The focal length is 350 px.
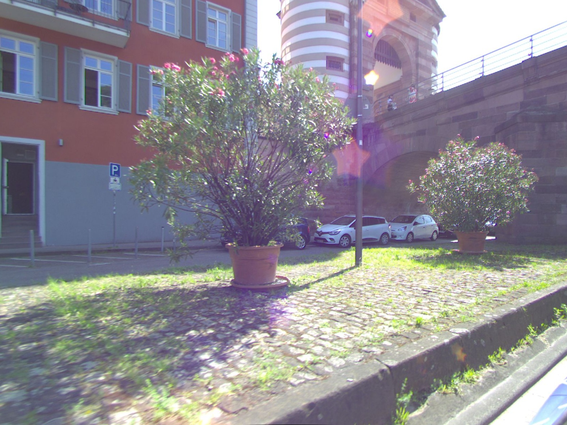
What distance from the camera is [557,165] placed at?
12185mm

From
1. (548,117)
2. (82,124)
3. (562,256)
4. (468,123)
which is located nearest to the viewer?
(562,256)

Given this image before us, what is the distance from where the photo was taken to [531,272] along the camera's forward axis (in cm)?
594

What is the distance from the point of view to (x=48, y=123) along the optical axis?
44.5ft

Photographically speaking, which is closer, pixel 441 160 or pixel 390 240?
pixel 441 160

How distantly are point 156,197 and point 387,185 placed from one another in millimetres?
18437

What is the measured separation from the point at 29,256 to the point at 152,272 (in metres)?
5.62

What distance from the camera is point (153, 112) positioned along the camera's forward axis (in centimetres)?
492

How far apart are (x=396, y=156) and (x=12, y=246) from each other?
17099 mm

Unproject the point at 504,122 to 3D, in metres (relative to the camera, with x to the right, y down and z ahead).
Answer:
(8.64, -3.38, 13.56)

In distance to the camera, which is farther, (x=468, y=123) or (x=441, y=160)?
(x=468, y=123)

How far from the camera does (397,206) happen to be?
23125 mm

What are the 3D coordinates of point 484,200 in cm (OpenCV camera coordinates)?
(499, -28, 859)

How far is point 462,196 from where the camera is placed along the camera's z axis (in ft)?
28.5

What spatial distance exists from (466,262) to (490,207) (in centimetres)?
192

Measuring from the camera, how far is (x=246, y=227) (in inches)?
190

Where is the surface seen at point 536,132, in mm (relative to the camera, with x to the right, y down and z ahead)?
(8969, -2736, 12240)

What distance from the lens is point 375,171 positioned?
19.7 m

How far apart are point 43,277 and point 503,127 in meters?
15.9

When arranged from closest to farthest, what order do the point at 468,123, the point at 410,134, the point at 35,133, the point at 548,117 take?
the point at 548,117 < the point at 35,133 < the point at 468,123 < the point at 410,134

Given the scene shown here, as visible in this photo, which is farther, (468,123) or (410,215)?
(410,215)

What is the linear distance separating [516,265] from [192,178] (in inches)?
247

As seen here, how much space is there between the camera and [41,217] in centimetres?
1339
